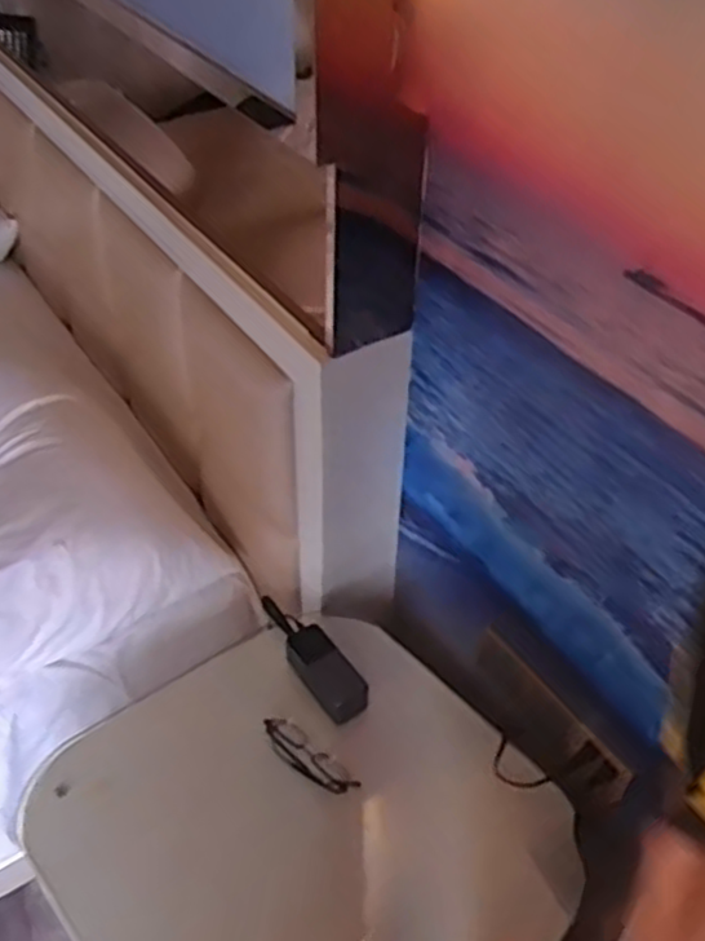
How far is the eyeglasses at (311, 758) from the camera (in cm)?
113.1
